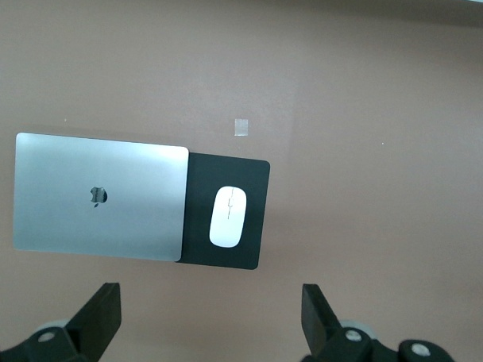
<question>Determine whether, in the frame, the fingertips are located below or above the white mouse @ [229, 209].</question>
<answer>Below.</answer>
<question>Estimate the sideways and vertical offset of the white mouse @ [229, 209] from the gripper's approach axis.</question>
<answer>0.7 centimetres right; 3.6 centimetres down.</answer>
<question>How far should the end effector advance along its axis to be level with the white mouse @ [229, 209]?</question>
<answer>Approximately 40.0 centimetres.</answer>
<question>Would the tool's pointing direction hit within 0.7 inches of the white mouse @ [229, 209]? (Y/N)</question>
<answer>N.</answer>
